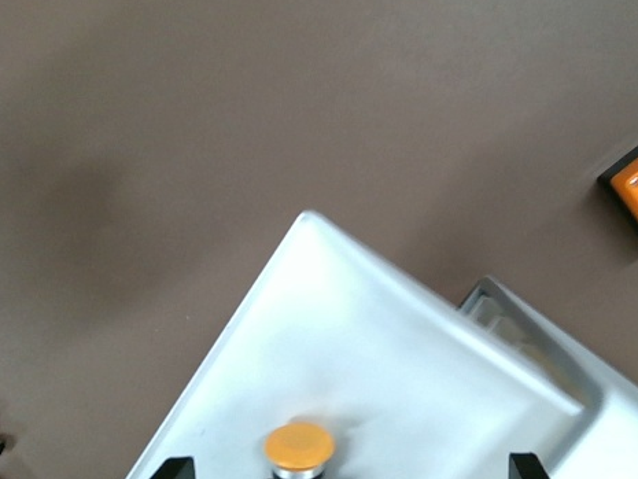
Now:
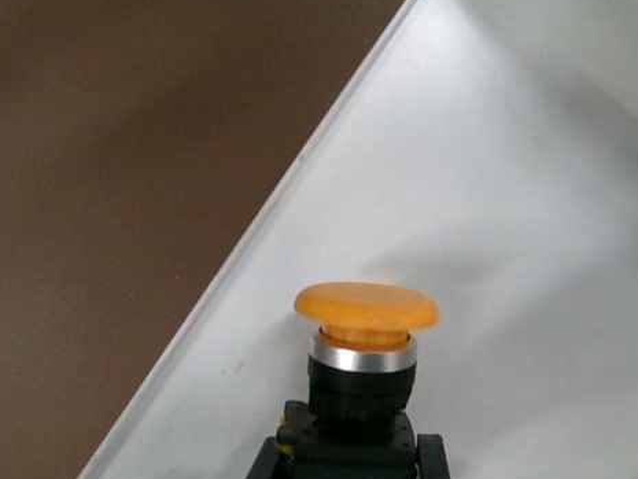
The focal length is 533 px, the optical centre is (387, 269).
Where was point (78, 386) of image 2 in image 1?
[120, 391]
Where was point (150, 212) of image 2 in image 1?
[165, 269]
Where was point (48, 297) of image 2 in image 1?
[96, 329]
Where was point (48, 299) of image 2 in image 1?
[96, 331]
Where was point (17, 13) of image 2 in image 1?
[63, 126]
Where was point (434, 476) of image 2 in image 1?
on the gripper
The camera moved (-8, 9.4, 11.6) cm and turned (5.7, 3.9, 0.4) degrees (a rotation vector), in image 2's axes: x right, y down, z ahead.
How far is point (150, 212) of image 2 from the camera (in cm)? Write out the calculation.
Match in image 1: (165, 269)
Lens distortion: small
With the camera's turn undone = (165, 269) rotated by (-5.7, -3.9, -0.4) degrees = (120, 325)
Parallax in y = 325 - 212 = 113 px
Pixels from centre = 325 - 269 = 56 px
Depth = (focal length × move down - pixels from centre × move ahead) / parallax = (533 × 9.4 - 56 × 11.6) / 113 = (5010.2 - 649.6) / 113 = 4360.6 / 113 = 38.6 cm
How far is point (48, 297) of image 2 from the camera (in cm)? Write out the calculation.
Match in image 1: (96, 329)
Lens distortion: small
With the camera's turn undone = (96, 329) rotated by (-5.7, -3.9, -0.4) degrees = (42, 389)
Parallax in y = 389 - 297 = 92 px
Pixels from centre = 389 - 269 = 120 px
Depth = (focal length × move down - pixels from centre × move ahead) / parallax = (533 × 9.4 - 120 × 11.6) / 92 = (5010.2 - 1392) / 92 = 3618.2 / 92 = 39.3 cm
